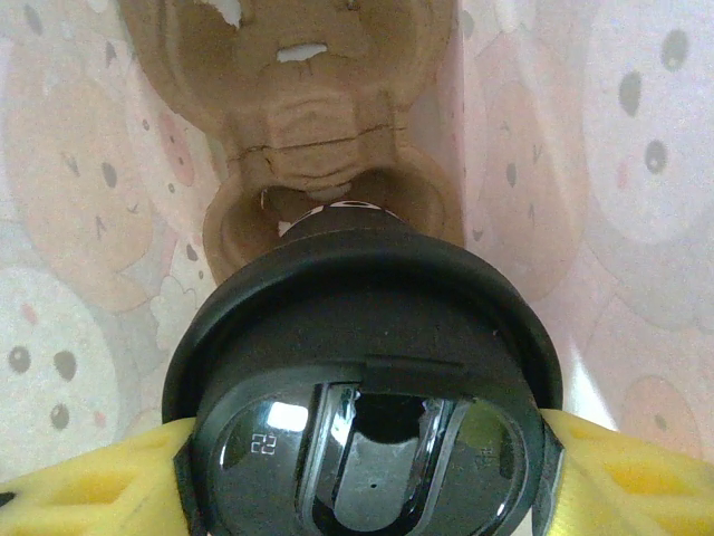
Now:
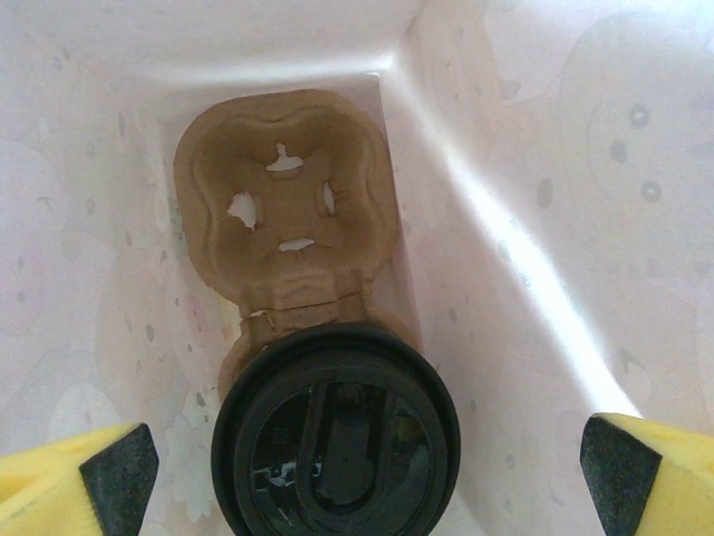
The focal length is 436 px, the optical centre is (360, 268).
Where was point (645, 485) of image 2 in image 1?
on the gripper
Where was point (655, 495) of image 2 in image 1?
on the gripper
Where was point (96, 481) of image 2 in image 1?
on the gripper
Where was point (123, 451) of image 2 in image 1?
on the gripper
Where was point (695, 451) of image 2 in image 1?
on the gripper
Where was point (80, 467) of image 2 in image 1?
on the gripper
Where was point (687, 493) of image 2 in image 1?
on the gripper
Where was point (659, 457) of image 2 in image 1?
on the gripper
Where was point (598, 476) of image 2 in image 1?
on the gripper
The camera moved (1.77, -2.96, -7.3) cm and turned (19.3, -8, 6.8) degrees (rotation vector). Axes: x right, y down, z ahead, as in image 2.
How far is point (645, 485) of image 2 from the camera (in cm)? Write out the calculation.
Match in image 1: it moves with the camera, so can't triangulate
Depth by eye: about 7.3 cm
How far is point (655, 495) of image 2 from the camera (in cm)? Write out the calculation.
Match in image 1: it moves with the camera, so can't triangulate
Depth by eye: about 7.1 cm
